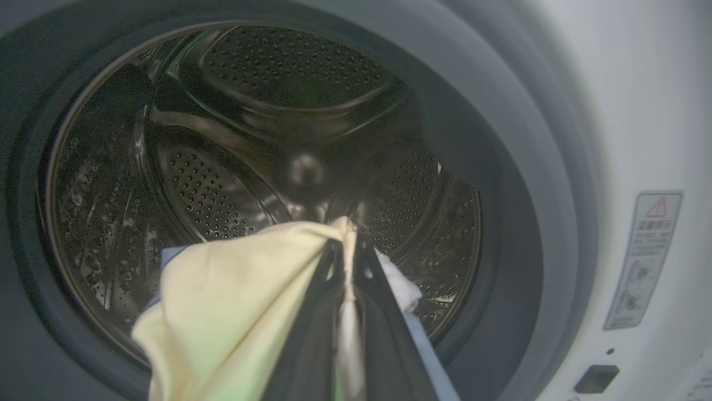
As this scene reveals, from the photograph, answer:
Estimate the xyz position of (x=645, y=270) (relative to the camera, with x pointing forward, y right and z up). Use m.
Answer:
(0.109, 0.126, -0.034)

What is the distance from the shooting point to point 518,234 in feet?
0.397

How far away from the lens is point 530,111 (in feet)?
0.276

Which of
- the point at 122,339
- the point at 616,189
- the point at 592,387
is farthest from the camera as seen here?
the point at 122,339

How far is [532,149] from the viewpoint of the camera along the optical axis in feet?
0.294

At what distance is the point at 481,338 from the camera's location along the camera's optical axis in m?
0.165

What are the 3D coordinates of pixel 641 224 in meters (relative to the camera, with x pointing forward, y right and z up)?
(0.100, 0.113, -0.012)

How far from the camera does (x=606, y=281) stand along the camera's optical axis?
11.0 cm

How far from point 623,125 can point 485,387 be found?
0.506 feet

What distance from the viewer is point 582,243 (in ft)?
0.323

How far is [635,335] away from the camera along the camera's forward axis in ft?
0.411

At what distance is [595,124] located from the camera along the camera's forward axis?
0.272 feet

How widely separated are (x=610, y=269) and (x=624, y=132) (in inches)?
2.35

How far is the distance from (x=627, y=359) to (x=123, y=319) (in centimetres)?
35.4

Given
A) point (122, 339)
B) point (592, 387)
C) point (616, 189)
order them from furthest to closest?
1. point (122, 339)
2. point (592, 387)
3. point (616, 189)

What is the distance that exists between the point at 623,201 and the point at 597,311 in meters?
0.056

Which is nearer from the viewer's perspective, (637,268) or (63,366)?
(637,268)

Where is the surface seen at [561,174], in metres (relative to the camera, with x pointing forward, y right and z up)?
(0.092, 0.072, 0.006)

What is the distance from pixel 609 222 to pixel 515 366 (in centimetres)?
9.2

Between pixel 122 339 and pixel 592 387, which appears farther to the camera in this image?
pixel 122 339

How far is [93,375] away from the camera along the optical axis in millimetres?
180

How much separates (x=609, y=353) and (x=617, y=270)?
56mm
